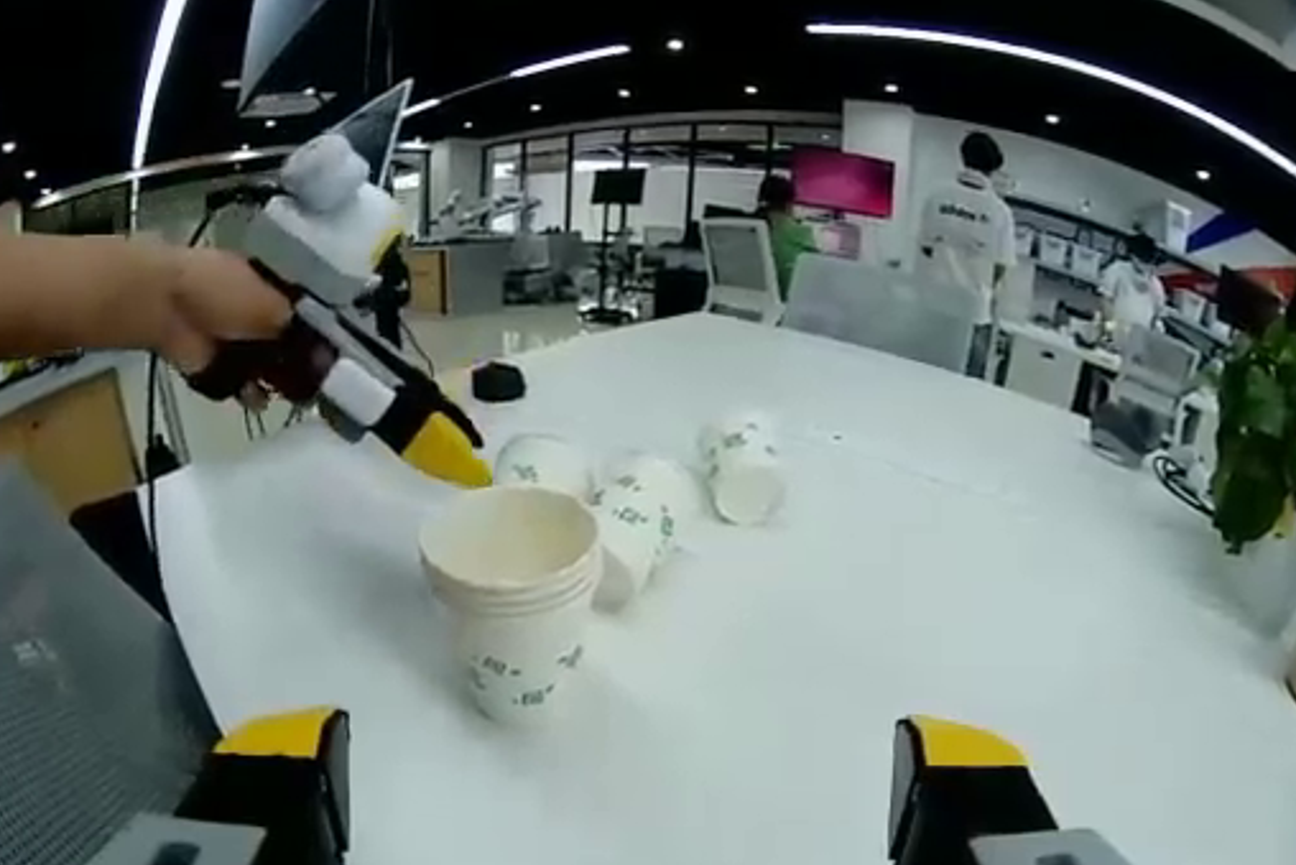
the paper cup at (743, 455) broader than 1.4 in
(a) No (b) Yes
b
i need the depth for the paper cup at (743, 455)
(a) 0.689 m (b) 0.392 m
b
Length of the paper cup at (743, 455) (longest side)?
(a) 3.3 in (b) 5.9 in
a
